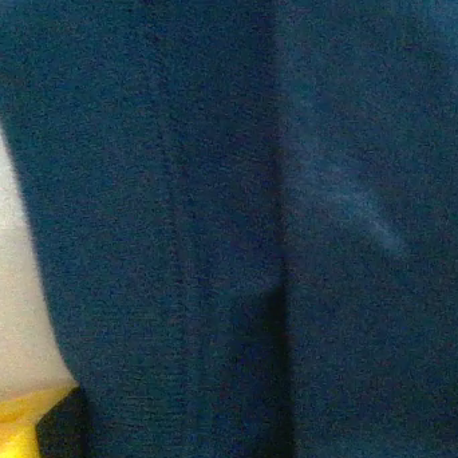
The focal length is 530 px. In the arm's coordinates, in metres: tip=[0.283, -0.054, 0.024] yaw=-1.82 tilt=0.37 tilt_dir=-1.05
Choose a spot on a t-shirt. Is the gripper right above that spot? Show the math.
T-shirt: pixel (375, 166)
Going straight down, the gripper lands at: (304, 414)
Offset right in the picture: about 0.008 m
Offset up in the picture: about 0.044 m
Picture right, in the arm's axes = (cos(yaw), sin(yaw)) = (cos(-1.82), sin(-1.82)) = (-0.247, -0.969)
Picture up, in the arm's axes = (-sin(yaw), cos(yaw)) = (0.969, -0.247)
Move = offset right * picture right + offset up * picture up = 0.008 * (-0.247, -0.969) + 0.044 * (0.969, -0.247) = (0.041, -0.019) m
Goal = tip + move = (0.283, -0.054) + (0.041, -0.019) = (0.324, -0.073) m
Length of the move = sqrt(0.041^2 + (-0.019)^2) = 0.045 m
Lined up (within 0.02 m)? 0.045 >= 0.02, so no
